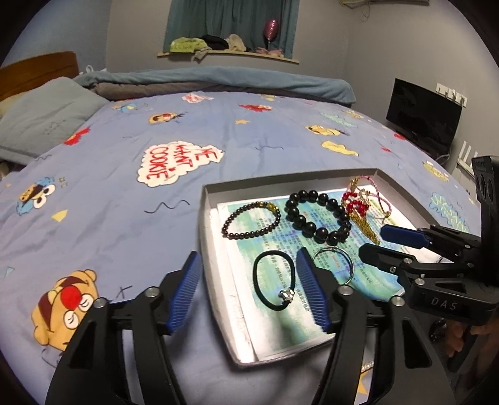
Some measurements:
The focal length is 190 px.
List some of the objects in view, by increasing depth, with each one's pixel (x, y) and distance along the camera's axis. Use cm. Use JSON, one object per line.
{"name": "printed paper sheet", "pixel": [273, 335], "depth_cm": 12.0}
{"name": "black hair tie", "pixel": [287, 295], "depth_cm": 14.7}
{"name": "black bead bracelet", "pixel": [321, 235], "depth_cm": 19.5}
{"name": "black bead bracelet", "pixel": [270, 206], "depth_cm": 23.5}
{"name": "red bead bracelet", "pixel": [361, 207], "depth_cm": 23.8}
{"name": "blue blanket", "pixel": [339, 91], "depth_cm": 99.1}

